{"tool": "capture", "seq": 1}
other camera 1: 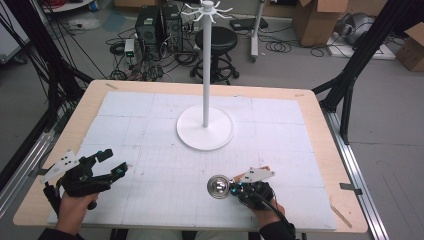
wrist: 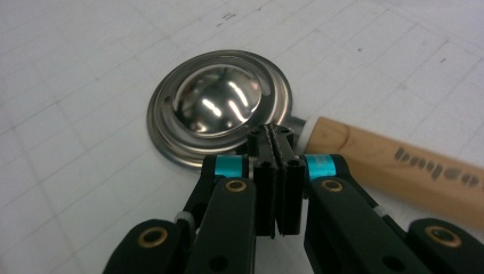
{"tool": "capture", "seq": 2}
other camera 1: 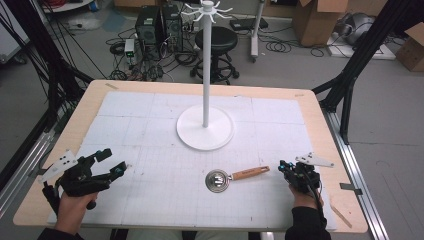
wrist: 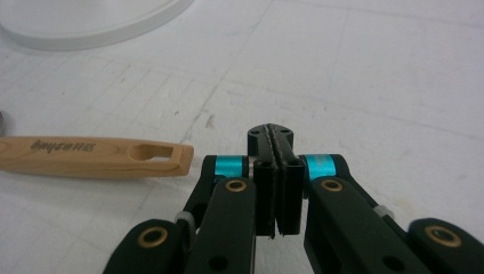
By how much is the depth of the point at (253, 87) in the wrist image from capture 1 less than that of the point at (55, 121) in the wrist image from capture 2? 4.3 centimetres
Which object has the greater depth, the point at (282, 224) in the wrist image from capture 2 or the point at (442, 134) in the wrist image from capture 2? The point at (442, 134) in the wrist image from capture 2
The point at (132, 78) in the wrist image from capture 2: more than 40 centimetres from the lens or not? No
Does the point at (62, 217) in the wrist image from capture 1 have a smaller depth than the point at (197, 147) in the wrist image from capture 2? Yes
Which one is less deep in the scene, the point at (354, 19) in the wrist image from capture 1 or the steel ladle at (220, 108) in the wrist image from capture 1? The steel ladle at (220, 108) in the wrist image from capture 1
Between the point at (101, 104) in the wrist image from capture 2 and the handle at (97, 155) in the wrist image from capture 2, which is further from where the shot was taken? The point at (101, 104) in the wrist image from capture 2
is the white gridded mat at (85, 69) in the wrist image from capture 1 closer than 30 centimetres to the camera Yes
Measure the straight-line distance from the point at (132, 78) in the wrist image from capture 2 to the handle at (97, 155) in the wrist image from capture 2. 8.4 centimetres
